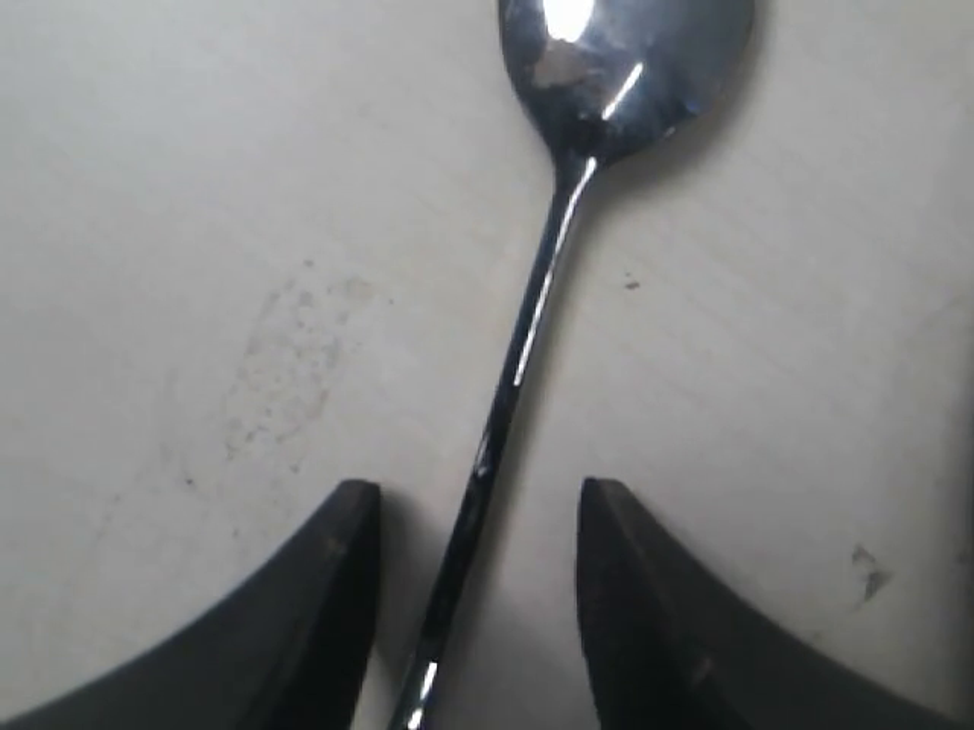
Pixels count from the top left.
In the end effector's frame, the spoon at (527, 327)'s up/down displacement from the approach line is 0.031 m up.
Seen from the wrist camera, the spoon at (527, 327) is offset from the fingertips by 0.007 m to the right.
